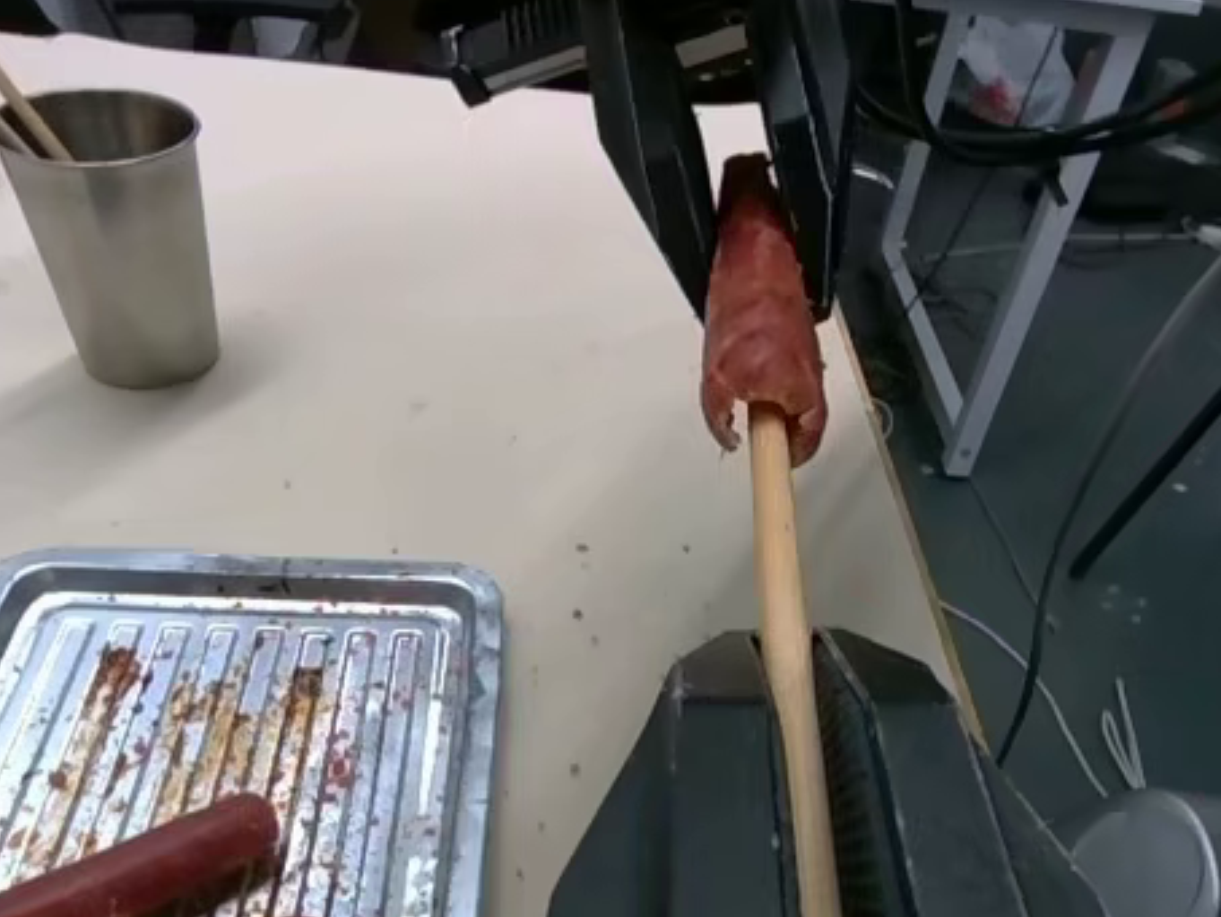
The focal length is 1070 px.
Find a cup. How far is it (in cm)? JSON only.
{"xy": [111, 235], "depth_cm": 34.4}
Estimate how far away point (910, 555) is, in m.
0.370
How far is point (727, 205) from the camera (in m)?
0.194
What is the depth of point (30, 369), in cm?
38.7
